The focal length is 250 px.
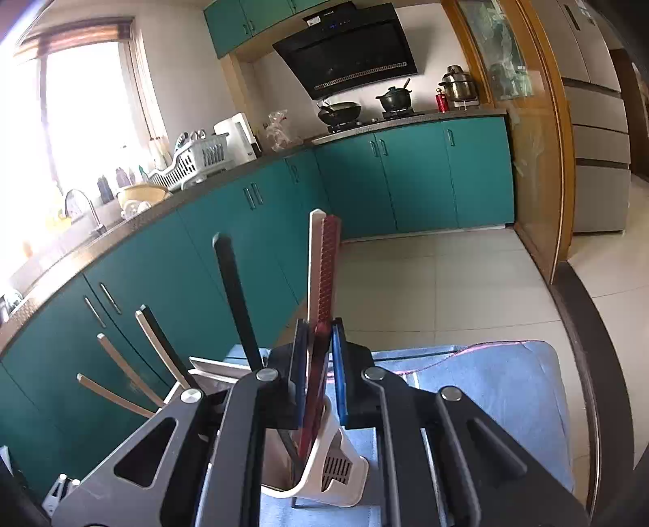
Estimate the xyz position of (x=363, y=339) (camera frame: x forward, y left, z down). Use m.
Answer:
(1.017, -0.179, 0.321)

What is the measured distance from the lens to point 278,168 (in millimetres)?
1201

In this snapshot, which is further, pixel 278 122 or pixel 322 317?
pixel 278 122

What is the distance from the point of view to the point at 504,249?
117.4 cm

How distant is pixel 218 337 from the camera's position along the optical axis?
31.95 inches

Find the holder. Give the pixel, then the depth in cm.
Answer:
(336,474), 17.6 cm

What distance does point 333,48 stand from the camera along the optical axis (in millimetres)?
1278

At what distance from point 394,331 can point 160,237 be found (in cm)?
94.7

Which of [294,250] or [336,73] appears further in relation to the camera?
[336,73]

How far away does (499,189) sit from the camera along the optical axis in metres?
1.23

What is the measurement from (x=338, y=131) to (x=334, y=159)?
0.741ft

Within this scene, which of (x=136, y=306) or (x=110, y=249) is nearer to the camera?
(x=110, y=249)

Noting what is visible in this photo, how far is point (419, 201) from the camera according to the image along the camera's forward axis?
4.881 ft

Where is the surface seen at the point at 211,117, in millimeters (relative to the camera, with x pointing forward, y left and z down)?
(1405, 766, -1014)

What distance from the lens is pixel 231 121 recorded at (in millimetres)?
1014

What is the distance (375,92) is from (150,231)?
180.3cm

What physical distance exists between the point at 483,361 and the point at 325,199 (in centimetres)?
153.3

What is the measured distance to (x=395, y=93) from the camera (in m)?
1.32
